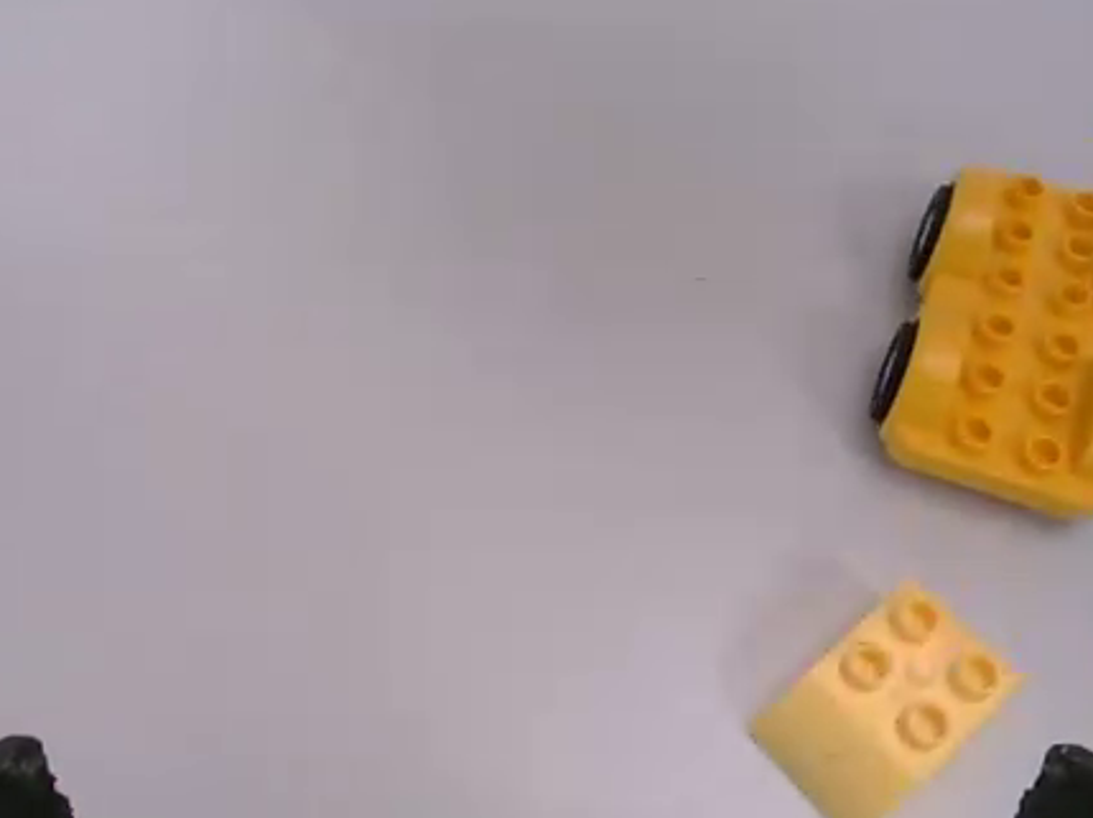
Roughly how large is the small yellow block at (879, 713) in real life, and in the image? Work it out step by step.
True span ≈ 5.0 cm
Edge pixels: (800, 787), (969, 632)
Apparent span = √((969 - 800)² + (787 - 632)²) = 229 px
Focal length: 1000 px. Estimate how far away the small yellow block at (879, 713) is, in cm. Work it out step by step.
Depth = focal length · true span / apparent span = 1000 · 5.0 / 229 = 21.8 cm
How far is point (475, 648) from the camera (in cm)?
23.9
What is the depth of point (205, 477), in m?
0.262
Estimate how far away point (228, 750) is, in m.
0.230
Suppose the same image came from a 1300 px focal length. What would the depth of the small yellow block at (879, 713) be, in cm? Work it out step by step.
Depth = focal length · true span / apparent span = 1300 · 5.0 / 229 = 28.4 cm
